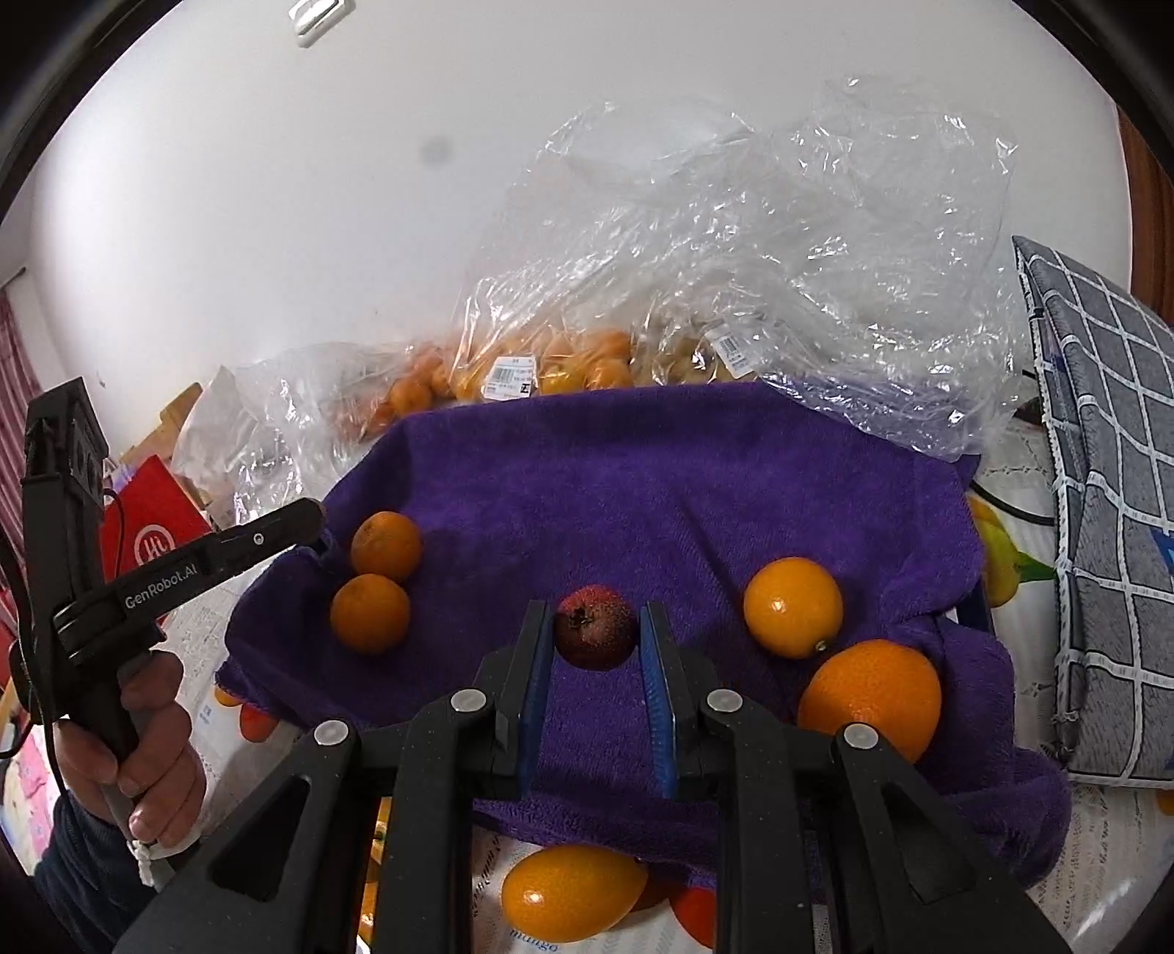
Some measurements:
would the purple towel located at (666, 494) travel farther from the camera or closer to it on its way to the red fruit located at (596, 627)?
Options: farther | closer
closer
Pretend the robot grabs the purple towel located at (666, 494) and brings it to the oval orange fruit located at (882, 684). Does the gripper carry it left or right in the frame?
Options: right | left
right
The purple towel located at (666, 494) is staying where it is; to get the oval orange fruit located at (882, 684) there, must it go farther from the camera or closer to it?
Options: farther | closer
farther
For the purple towel located at (666, 494) to reach the oval orange fruit located at (882, 684), which vertical direction in the image does it need to move?
Options: up | down
down
